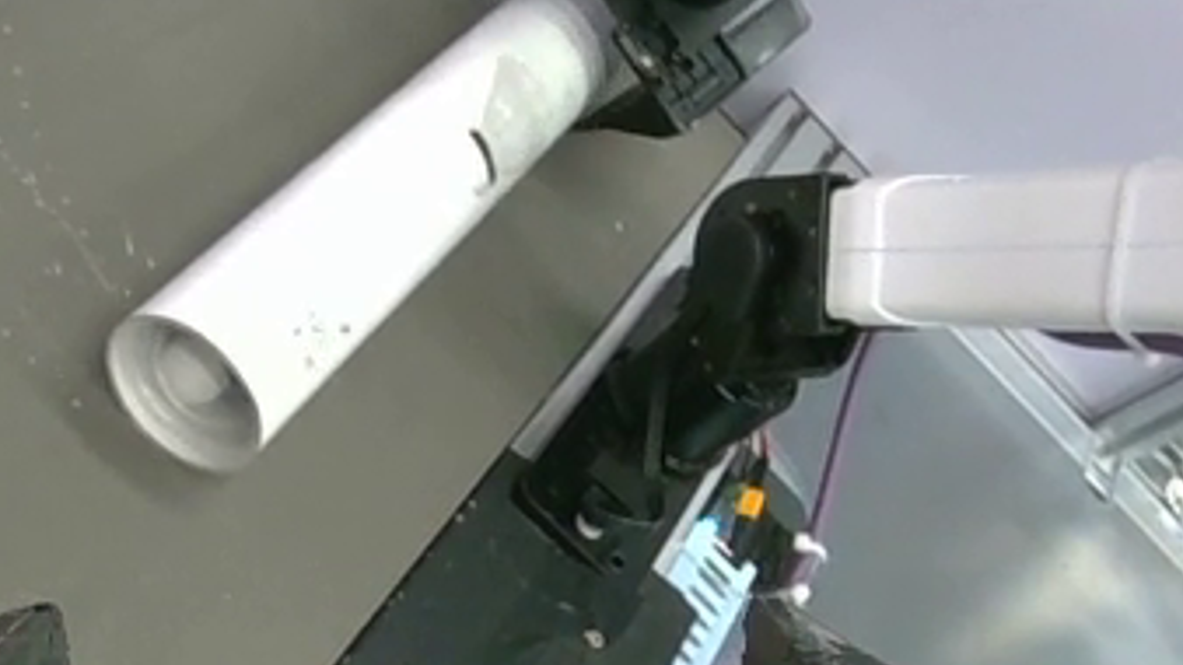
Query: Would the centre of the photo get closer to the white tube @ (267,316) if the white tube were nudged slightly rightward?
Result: yes
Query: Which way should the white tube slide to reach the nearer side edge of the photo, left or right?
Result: left
